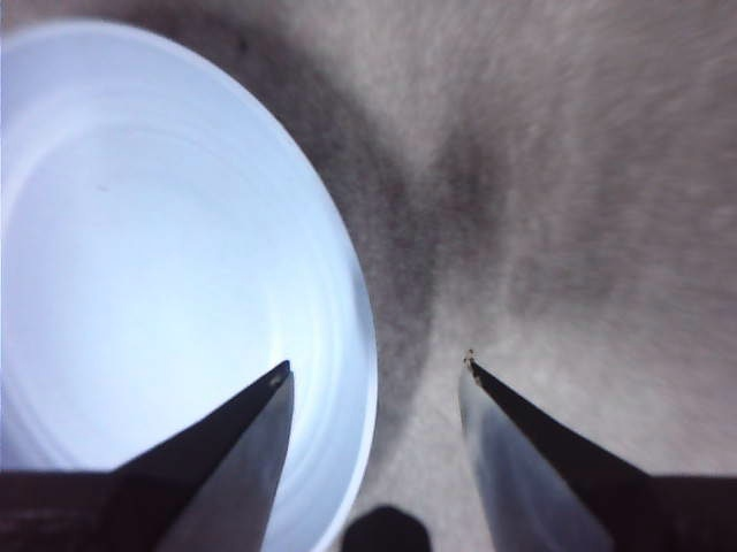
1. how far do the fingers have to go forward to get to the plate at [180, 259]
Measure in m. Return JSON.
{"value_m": 0.073}
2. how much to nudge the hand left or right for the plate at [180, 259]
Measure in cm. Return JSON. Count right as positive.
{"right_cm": -7.2}
